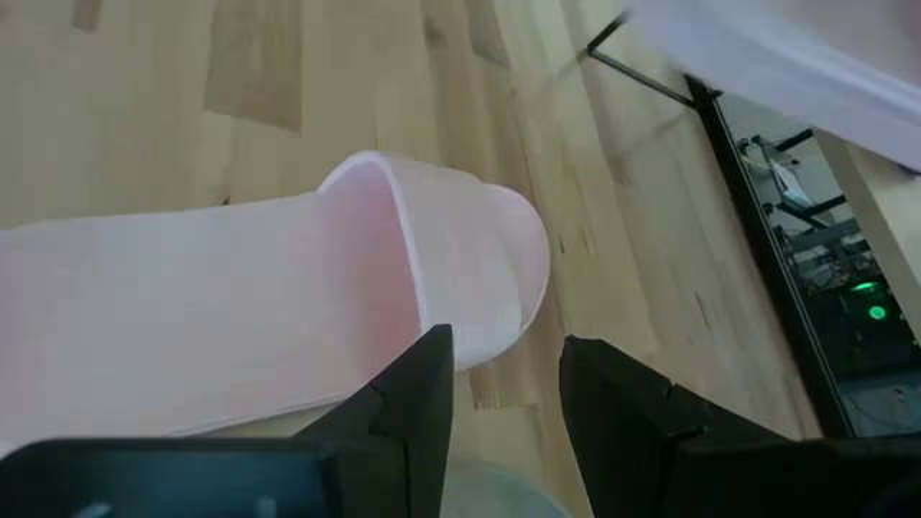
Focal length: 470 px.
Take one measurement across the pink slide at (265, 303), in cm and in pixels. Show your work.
True span ≈ 8.2 cm
Edges: (244, 204), (289, 411)
Apparent span = sqrt((289 - 244)^2 + (411 - 204)^2) = 212 px
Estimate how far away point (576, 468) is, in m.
0.262
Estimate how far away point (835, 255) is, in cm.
269.0
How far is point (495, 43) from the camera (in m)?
0.384
